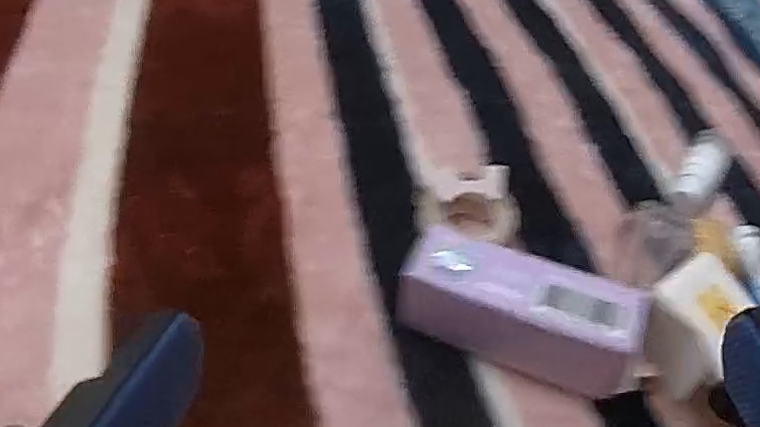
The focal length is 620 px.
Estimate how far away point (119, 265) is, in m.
0.215
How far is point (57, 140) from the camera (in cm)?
24.9
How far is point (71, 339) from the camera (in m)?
0.186
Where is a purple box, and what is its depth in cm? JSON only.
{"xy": [569, 329], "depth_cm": 20.3}
